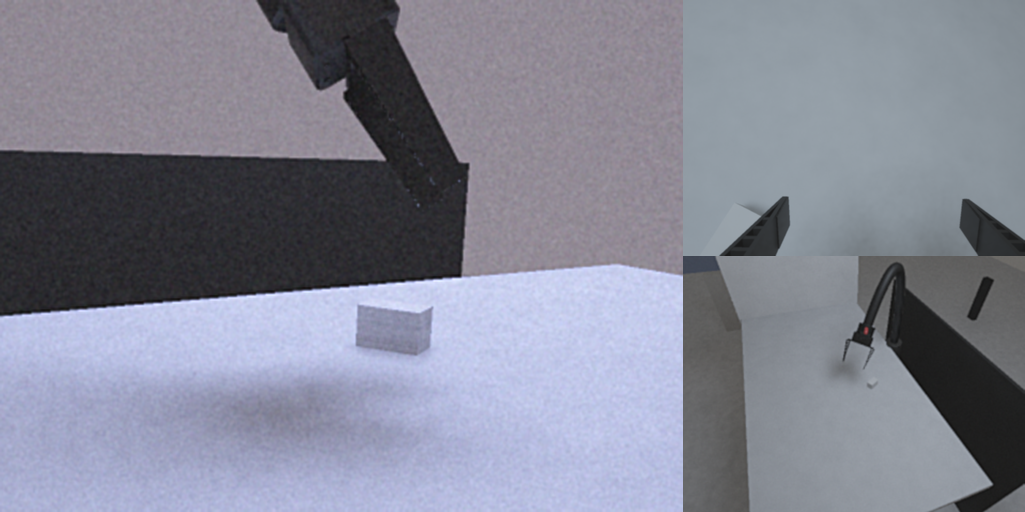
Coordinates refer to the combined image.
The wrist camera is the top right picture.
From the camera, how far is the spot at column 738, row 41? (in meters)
0.296 m, roughly.
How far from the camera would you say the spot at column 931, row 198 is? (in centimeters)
About 27.1 cm.
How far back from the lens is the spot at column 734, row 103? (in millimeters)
Close to 268 mm.
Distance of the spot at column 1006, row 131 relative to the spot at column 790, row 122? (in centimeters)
About 26.8 cm.
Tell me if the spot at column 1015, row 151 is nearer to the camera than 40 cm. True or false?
true
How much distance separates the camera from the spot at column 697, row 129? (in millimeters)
It's 252 mm away.
